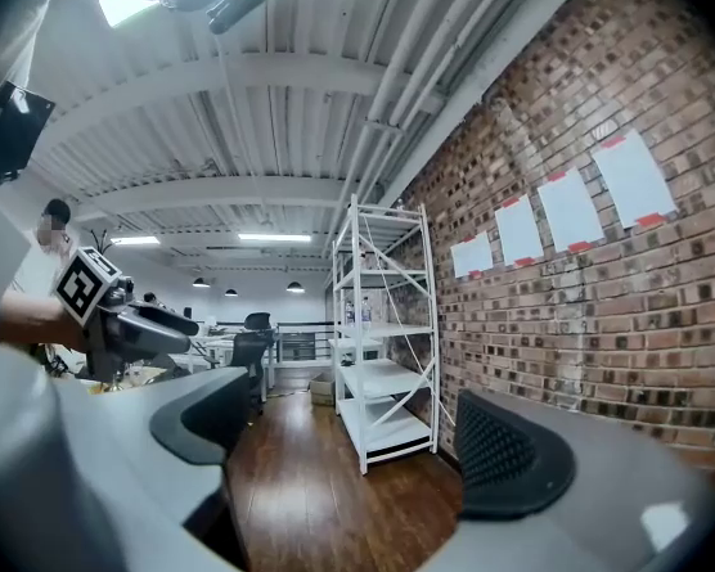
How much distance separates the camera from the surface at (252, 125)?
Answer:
About 1449 millimeters.
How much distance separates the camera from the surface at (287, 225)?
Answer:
About 3766 millimeters.
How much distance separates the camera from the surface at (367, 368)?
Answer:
About 1812 millimeters.
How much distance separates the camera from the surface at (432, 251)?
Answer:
About 1445 millimeters.
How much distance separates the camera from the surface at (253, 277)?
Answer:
About 5279 millimeters.
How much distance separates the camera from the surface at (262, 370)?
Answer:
About 2044 millimeters.
